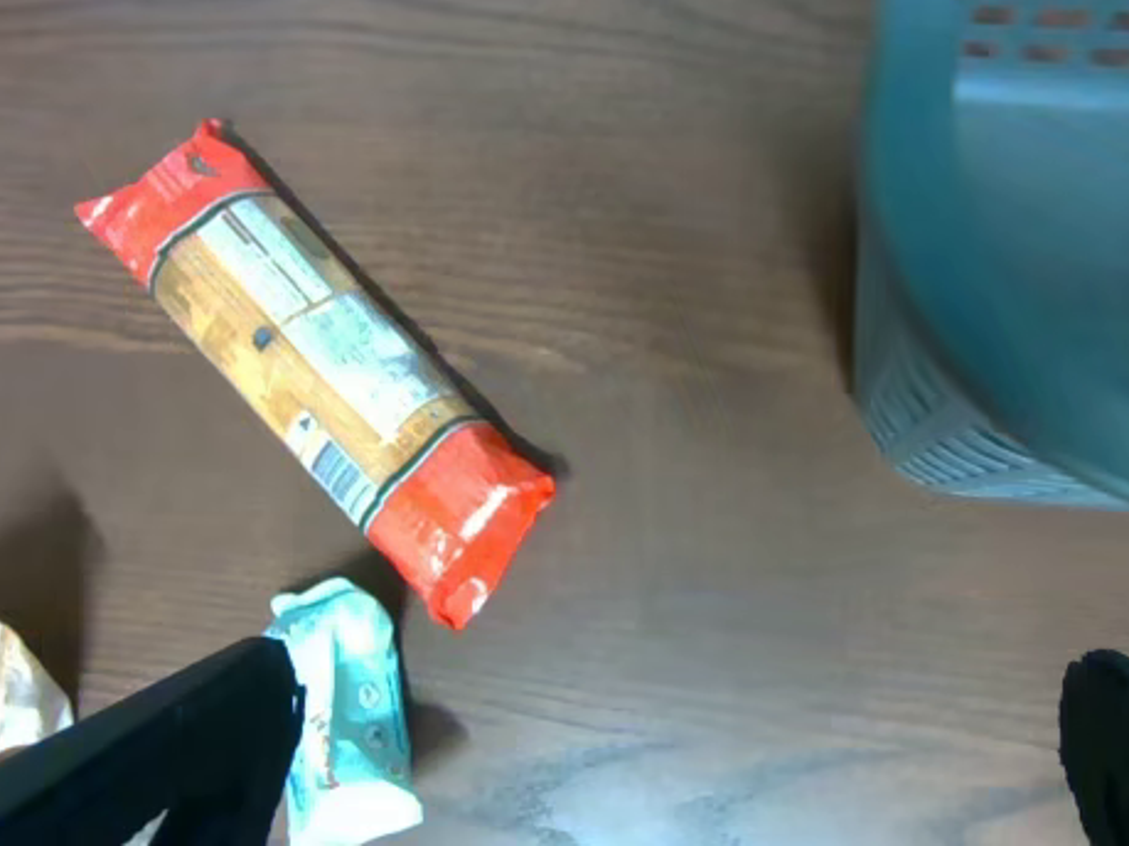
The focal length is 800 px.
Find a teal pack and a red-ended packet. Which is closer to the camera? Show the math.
Teal pack: pixel (355, 805), depth ≈ 32.7 cm
Red-ended packet: pixel (424, 475), depth ≈ 37.6 cm
Comparison: 32.7 < 37.6
Answer: teal pack
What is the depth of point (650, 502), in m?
0.412
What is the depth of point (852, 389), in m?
0.425
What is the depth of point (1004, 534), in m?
0.405
